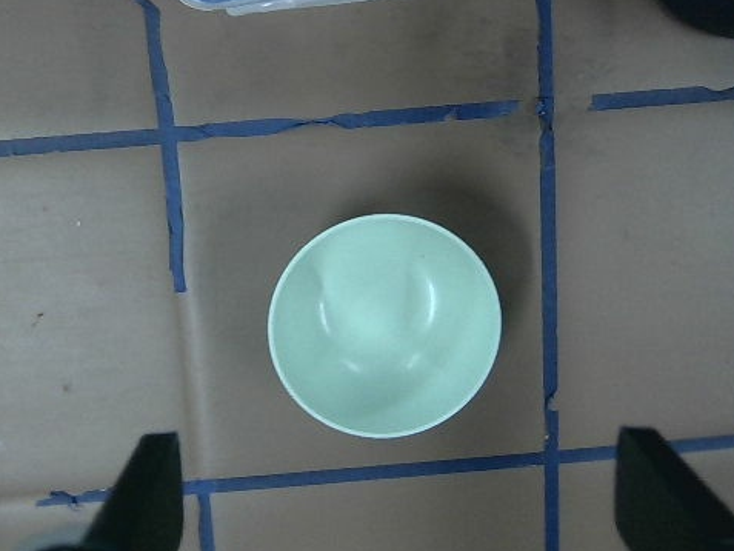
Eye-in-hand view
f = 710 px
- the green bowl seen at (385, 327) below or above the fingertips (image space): above
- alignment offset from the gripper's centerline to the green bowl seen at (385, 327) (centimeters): right: 1.5, then down: 5.9
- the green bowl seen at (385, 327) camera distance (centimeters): 46.2
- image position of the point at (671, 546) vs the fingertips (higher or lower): lower
